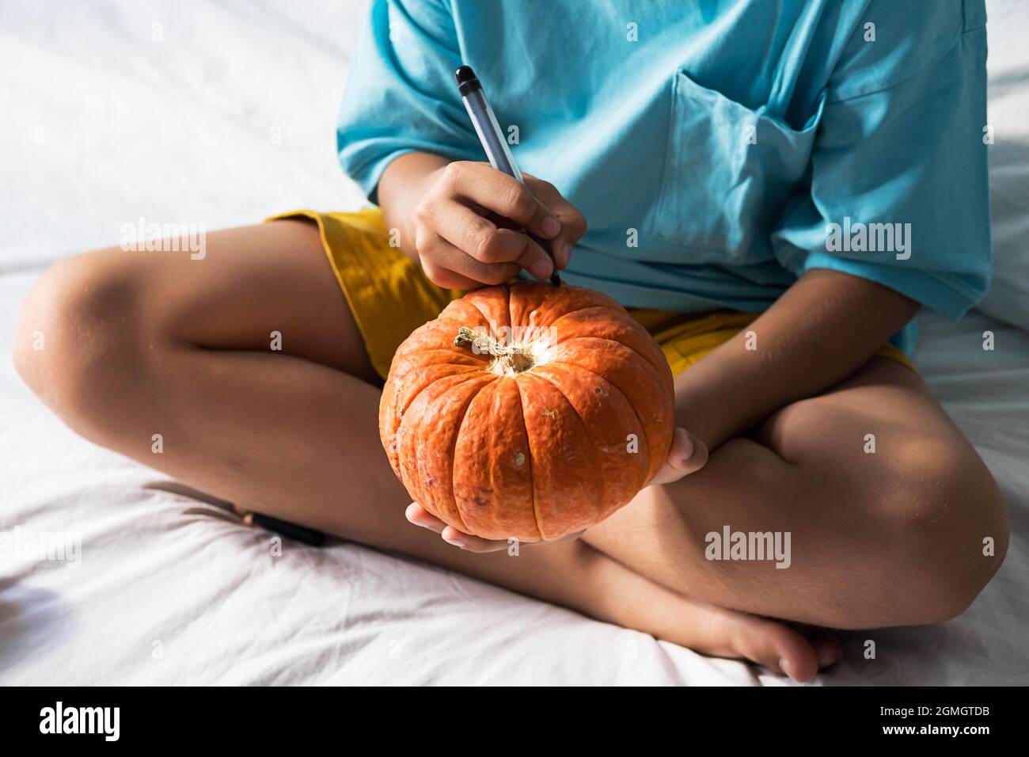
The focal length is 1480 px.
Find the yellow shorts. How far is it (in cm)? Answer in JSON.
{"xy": [422, 301], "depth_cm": 80.7}
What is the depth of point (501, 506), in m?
0.611
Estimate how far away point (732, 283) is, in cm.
82.5
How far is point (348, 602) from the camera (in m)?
0.757
